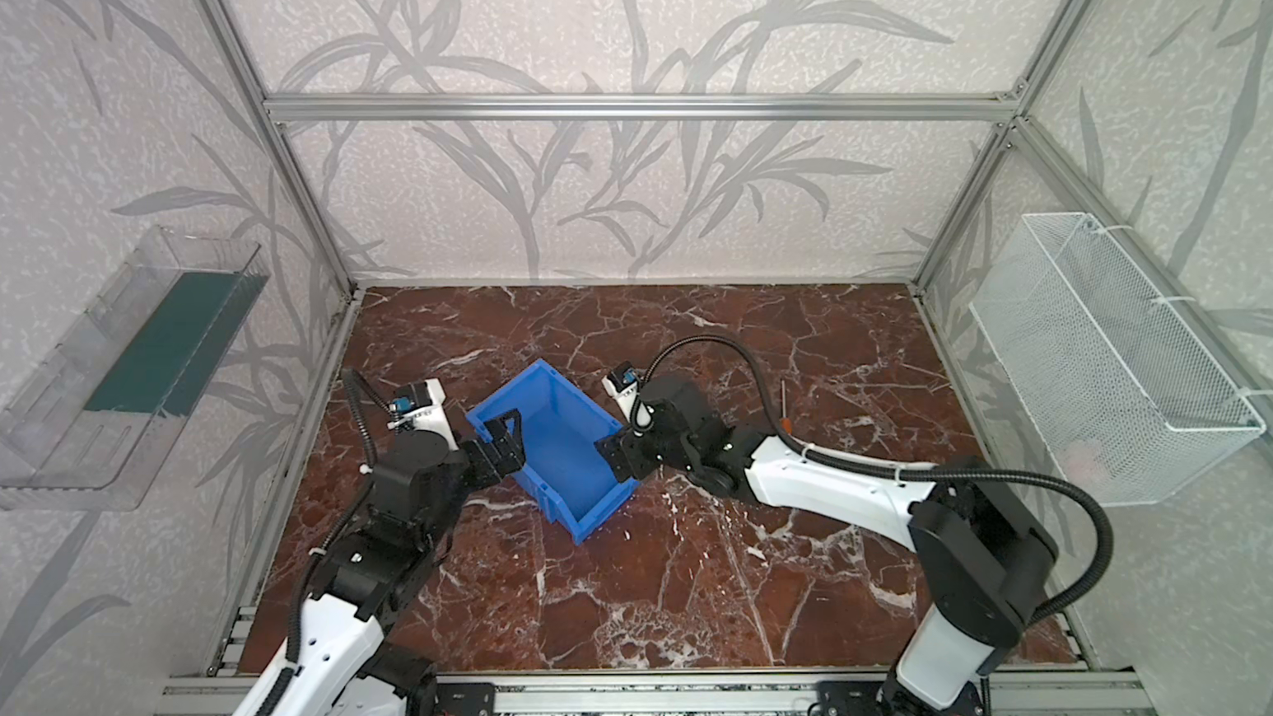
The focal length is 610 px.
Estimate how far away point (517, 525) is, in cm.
91.5
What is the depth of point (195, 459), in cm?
84.0
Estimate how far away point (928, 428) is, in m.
1.026
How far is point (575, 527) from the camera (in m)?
0.842
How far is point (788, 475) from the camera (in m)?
0.591
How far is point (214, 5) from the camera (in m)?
0.825
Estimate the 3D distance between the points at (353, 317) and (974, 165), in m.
1.193
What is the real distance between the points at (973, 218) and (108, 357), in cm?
133.4
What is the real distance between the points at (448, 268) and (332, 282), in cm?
23.3
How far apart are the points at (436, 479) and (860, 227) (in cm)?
96.5
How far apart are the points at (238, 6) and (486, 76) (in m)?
0.349
